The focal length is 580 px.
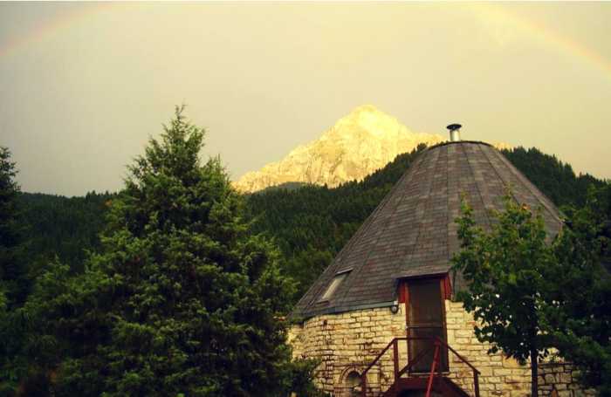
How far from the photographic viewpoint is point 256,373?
44.4 ft

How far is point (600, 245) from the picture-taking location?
12227 millimetres

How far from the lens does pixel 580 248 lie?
12250 millimetres

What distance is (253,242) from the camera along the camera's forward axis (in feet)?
47.5

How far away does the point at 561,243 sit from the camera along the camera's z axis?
1234 cm

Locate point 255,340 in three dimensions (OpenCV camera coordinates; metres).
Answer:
(-1.21, 3.43, 13.95)

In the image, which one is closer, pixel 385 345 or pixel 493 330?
pixel 493 330

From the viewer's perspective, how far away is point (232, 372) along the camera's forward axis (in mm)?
13383

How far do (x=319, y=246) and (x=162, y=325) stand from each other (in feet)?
121

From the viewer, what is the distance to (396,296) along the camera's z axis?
17.5 meters

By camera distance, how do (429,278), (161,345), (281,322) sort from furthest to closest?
(429,278) > (281,322) > (161,345)

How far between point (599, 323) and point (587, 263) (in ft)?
4.23

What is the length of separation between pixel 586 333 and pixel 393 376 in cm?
688

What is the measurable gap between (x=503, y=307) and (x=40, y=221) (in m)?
54.2

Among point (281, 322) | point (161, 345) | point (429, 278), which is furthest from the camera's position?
point (429, 278)

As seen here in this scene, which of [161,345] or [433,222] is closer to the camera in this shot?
[161,345]

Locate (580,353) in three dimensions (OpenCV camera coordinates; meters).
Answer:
(5.09, 2.87, 10.70)

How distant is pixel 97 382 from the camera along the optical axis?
41.9 ft

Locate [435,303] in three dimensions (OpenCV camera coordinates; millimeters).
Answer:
(3851, 3112, 17219)

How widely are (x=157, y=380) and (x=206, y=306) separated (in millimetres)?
2070

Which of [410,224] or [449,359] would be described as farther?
[410,224]

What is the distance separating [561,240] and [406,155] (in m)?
65.0

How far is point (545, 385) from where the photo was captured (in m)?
15.7
